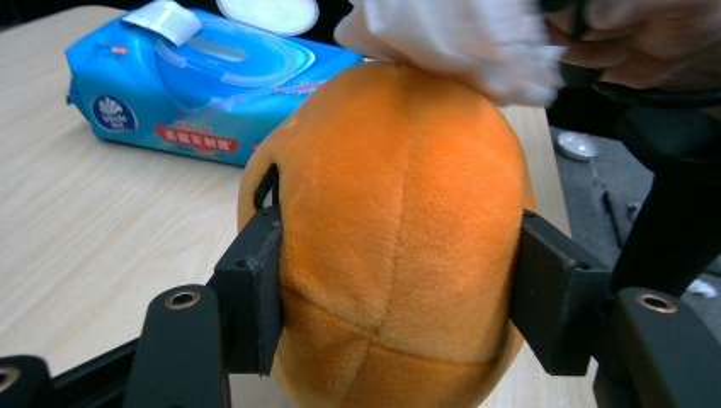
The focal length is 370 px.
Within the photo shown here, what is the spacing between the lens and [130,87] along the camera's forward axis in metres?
0.245

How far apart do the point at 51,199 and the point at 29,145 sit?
72 mm

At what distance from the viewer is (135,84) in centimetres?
24.4

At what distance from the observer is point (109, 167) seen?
0.266m

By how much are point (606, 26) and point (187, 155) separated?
0.269 metres

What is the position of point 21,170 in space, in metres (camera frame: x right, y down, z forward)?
(-0.236, -0.023, 0.255)

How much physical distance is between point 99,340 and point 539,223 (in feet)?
0.663

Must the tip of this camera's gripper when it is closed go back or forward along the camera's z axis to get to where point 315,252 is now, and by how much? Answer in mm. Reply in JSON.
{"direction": "back", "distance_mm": 34}

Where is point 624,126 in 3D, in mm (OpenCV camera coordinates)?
(231, -68, 321)

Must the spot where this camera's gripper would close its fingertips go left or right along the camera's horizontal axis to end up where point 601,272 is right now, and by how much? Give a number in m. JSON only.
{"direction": "right", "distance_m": 0.036}

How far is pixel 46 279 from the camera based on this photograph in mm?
199

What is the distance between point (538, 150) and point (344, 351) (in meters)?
0.317

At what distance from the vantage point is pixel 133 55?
251mm

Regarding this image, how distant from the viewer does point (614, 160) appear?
1.511 m

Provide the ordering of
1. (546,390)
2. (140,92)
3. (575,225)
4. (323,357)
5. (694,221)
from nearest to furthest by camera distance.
1. (323,357)
2. (546,390)
3. (140,92)
4. (694,221)
5. (575,225)

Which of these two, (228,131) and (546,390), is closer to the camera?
(546,390)

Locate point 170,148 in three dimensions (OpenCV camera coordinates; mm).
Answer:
(-140, -41, 272)

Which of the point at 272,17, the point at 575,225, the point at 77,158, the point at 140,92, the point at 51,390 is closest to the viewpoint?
the point at 51,390

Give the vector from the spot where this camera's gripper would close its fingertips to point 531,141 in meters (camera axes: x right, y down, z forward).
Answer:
(0.151, -0.066, 0.233)

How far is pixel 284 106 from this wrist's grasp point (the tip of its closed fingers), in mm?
154

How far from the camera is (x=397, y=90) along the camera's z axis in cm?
8.6

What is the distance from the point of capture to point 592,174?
4.706 feet

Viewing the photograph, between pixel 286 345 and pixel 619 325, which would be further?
pixel 286 345

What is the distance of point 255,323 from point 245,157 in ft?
0.691

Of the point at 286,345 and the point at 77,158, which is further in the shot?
the point at 77,158

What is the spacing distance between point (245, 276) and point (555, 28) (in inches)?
6.58

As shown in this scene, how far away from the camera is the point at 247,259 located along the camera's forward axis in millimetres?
72
